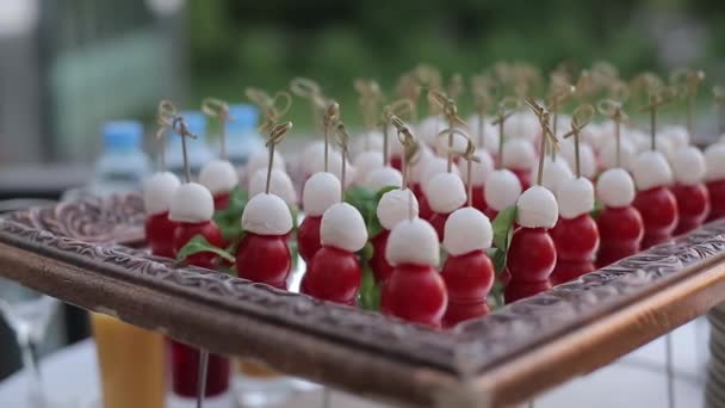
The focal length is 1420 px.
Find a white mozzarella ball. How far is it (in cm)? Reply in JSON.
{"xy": [413, 243], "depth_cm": 73.2}
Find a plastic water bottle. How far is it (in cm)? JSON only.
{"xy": [121, 160], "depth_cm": 125.1}
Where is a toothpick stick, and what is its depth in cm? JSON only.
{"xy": [544, 135], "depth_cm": 79.8}
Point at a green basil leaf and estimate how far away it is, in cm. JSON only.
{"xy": [202, 247], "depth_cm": 80.4}
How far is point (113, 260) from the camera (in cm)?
78.5
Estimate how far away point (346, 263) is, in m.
0.772
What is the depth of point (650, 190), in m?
0.893
